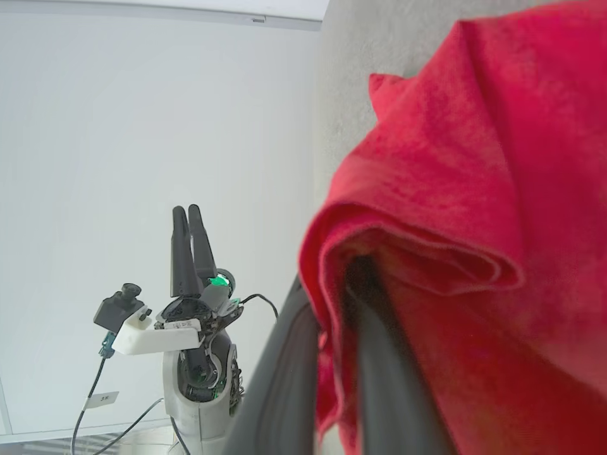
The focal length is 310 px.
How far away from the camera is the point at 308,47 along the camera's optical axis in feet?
3.115

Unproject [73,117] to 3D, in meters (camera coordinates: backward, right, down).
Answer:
(-0.820, -0.585, -0.280)

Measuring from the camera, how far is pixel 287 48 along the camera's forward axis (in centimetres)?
96.2

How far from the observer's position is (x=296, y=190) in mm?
908

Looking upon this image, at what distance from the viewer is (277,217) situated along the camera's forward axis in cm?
92.2

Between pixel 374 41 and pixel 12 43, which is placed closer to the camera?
pixel 374 41

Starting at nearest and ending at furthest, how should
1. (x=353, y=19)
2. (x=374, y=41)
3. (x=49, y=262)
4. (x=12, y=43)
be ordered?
(x=374, y=41) → (x=353, y=19) → (x=12, y=43) → (x=49, y=262)

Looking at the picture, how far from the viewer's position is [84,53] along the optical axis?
785 millimetres

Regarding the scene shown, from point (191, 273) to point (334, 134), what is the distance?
0.277 metres

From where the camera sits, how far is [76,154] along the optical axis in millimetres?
844

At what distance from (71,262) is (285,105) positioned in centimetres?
85.3

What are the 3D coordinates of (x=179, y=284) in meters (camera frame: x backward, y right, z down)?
(-0.296, -0.113, 0.053)

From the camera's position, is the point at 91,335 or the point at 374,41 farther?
the point at 91,335

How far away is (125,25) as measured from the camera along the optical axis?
791 mm

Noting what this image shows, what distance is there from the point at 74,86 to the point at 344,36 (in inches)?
29.75

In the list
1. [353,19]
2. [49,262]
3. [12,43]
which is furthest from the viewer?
[49,262]

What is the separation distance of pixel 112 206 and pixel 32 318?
0.534 m

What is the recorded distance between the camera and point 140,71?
810 millimetres

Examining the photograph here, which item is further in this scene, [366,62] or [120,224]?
[120,224]

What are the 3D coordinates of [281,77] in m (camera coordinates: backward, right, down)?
(-0.978, -0.070, -0.476)

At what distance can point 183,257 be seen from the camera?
11.90 inches

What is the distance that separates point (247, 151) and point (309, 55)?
371mm

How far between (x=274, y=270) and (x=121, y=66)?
2.183ft
